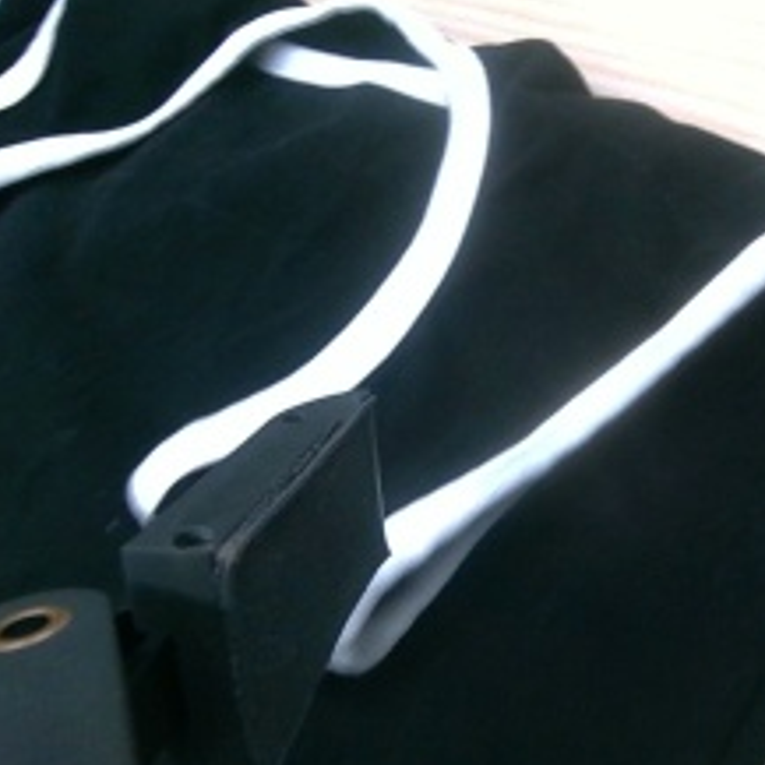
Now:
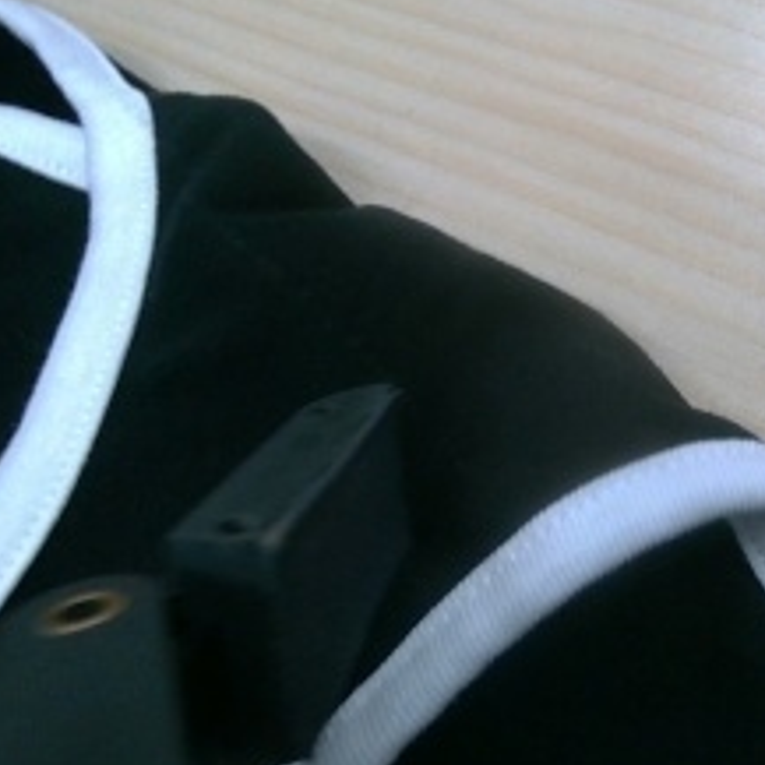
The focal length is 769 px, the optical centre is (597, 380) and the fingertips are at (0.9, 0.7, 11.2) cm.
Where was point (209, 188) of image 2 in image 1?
[515, 85]
